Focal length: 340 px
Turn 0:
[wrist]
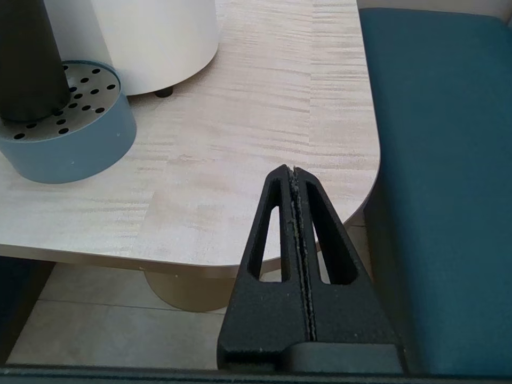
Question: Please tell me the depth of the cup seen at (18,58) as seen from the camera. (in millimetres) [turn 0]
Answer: 250 millimetres

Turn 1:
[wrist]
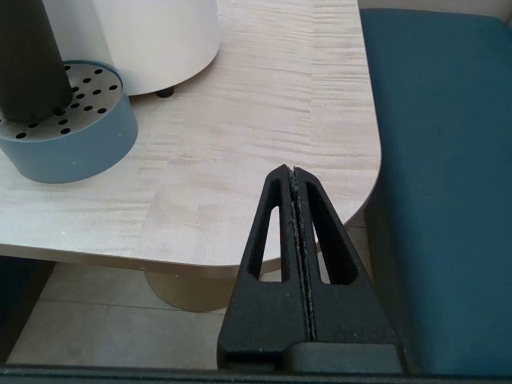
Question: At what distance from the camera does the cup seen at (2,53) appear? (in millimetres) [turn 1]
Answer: 241 millimetres

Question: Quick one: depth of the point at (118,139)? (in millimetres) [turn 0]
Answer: 311 millimetres

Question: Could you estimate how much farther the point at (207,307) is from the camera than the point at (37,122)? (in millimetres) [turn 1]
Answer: 716 millimetres

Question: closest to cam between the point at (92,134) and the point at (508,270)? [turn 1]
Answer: the point at (92,134)

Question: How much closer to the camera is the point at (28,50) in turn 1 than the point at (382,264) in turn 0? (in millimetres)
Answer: 469 millimetres

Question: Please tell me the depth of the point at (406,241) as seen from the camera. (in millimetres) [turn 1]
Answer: 637 millimetres

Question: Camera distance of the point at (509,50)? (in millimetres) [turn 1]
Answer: 1021 millimetres

